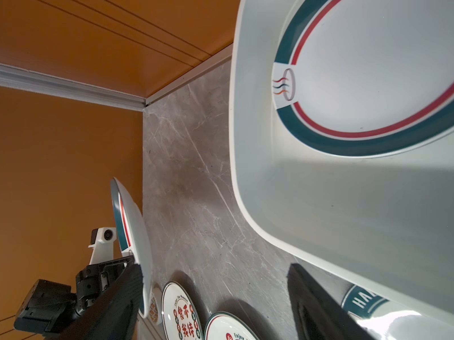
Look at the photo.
**Question:** Suppose another picture is butted against this photo's right edge. Is the plastic bin at (331, 220) nearer that shared border than the opposite edge?
**Answer:** Yes.

**Question:** If the camera pans left, does the similar plate at (390, 68) leave the frame earlier or later than whatever is at the centre right now?
**Answer:** Earlier.

